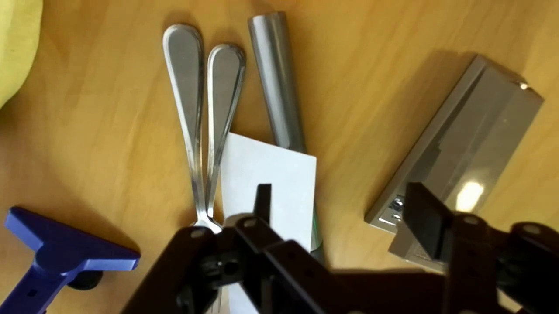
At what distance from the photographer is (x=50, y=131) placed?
8.59 inches

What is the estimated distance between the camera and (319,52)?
0.200 meters

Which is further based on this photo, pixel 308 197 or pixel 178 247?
pixel 308 197

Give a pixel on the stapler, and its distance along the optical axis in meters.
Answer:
(463,148), 0.188 meters

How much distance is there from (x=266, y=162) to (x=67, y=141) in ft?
0.457

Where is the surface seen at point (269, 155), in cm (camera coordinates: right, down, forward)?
(-0.7, -0.2, 20.8)

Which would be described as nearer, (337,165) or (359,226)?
(337,165)

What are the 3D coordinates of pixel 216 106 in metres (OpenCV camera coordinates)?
(-0.042, -0.035, 0.210)

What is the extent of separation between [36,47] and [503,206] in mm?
342

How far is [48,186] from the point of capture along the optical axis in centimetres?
23.7

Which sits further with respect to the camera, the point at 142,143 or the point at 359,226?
the point at 359,226

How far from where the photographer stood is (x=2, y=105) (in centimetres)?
19.6

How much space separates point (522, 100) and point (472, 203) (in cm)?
6.4

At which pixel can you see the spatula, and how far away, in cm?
[278, 83], 18.8 cm

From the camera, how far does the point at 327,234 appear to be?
26.2cm

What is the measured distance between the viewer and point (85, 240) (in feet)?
0.824

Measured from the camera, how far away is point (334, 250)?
0.269 m

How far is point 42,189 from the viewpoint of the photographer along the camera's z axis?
0.238 metres

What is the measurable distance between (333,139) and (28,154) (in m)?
0.215
